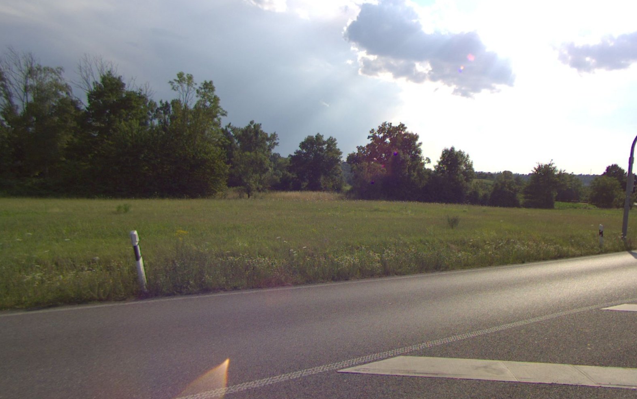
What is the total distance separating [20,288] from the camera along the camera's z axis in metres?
6.53

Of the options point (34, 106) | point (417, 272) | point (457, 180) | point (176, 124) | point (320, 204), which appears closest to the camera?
point (417, 272)

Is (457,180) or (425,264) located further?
(457,180)

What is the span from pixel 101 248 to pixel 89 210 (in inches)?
322

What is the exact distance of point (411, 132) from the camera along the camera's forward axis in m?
66.7

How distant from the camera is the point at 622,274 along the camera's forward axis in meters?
8.99

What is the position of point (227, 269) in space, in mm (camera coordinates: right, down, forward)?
(-1700, 1268, 7671)

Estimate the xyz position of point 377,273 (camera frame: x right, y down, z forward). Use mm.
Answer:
(1365, 1636, 9043)

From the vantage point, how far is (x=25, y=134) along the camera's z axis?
42812 mm

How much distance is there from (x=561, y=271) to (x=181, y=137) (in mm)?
44296

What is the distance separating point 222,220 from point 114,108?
122 ft

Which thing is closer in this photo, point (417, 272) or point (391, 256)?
point (417, 272)

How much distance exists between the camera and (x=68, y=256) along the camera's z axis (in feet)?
25.8

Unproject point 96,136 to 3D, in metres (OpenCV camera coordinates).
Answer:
(-23.04, -6.28, 43.80)

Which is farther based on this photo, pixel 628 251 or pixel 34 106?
pixel 34 106

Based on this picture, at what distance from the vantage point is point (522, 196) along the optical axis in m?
76.6

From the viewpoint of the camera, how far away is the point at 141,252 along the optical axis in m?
8.36

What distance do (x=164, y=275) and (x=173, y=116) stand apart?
43840 mm

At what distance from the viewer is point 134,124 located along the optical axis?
49.0 m

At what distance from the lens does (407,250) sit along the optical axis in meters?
10.6

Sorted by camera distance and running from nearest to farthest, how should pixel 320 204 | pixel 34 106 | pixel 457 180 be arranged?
1. pixel 320 204
2. pixel 34 106
3. pixel 457 180

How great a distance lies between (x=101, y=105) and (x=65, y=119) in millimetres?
14110

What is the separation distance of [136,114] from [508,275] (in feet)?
158
